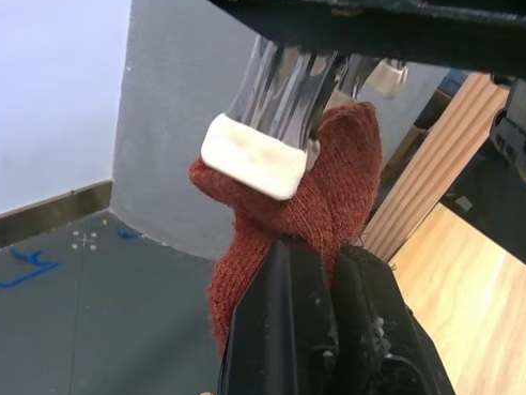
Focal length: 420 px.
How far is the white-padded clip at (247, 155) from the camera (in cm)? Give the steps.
Actual size ~ 2.0 cm
Edges: (206, 136), (301, 180)
Size in the image = sqrt((301 - 206)**2 + (180 - 136)**2) = 105 px
Distance = focal length * actual size / size in the image = 420 * 2.0 / 105 = 8.0 cm
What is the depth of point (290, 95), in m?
0.075
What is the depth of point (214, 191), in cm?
8.6
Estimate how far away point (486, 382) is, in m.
0.327
